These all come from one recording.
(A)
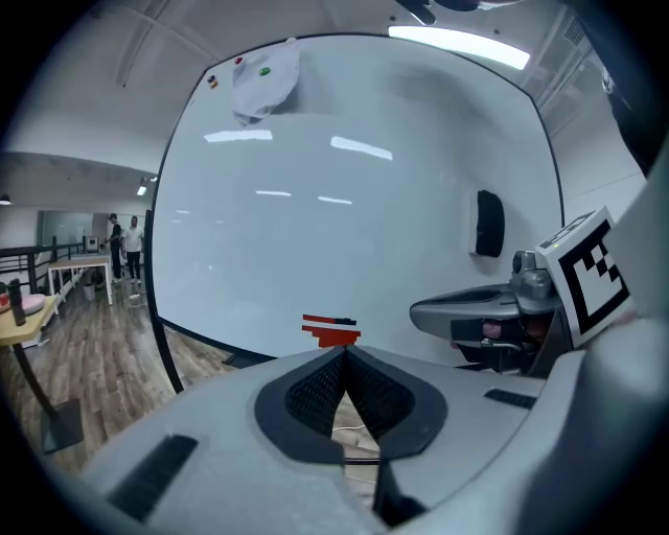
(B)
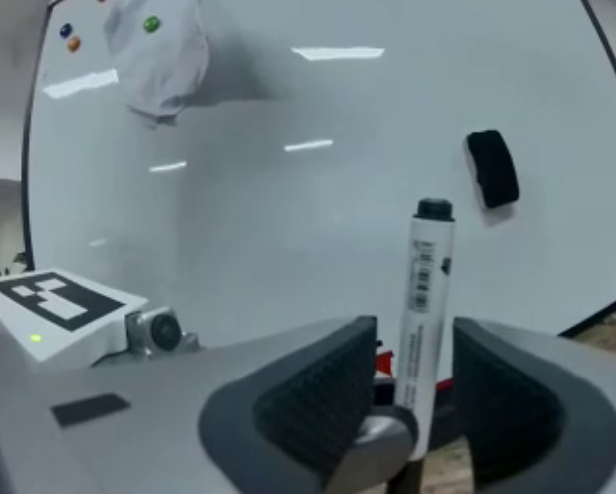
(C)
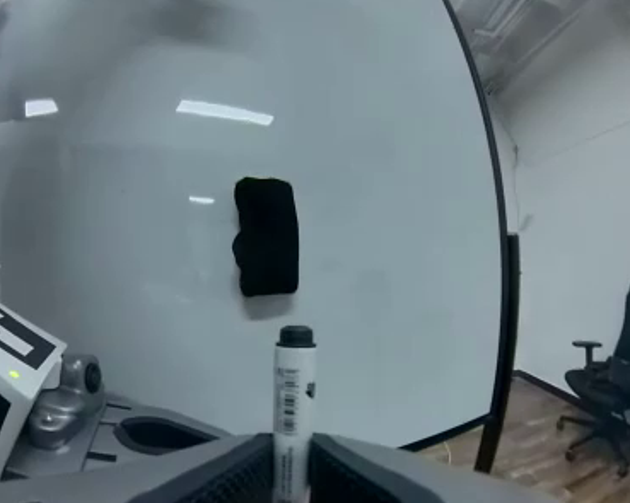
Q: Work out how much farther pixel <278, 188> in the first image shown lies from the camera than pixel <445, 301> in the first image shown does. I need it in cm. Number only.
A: 9.5
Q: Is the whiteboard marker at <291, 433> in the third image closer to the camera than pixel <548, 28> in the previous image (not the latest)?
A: Yes.
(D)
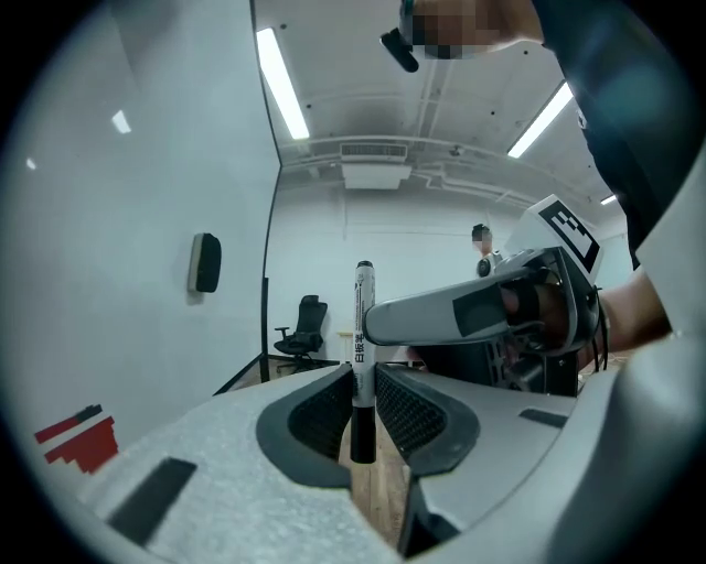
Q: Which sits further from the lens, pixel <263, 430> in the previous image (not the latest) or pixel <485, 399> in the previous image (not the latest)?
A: pixel <485, 399> in the previous image (not the latest)
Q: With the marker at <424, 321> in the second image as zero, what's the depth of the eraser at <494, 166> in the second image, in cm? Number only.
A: 22.3
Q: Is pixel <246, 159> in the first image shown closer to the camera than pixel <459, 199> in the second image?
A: Yes.
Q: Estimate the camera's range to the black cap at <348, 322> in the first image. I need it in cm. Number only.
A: 26.3
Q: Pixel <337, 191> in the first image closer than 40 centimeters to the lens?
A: Yes.
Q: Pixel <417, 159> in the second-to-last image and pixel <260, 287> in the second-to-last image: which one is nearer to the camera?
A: pixel <260, 287> in the second-to-last image
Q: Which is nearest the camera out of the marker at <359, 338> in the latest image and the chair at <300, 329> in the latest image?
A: marker
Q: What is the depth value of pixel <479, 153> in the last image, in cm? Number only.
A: 184.1
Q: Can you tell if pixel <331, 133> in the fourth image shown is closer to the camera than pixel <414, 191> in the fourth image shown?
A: Yes.
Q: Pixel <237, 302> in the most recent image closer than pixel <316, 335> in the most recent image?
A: Yes.
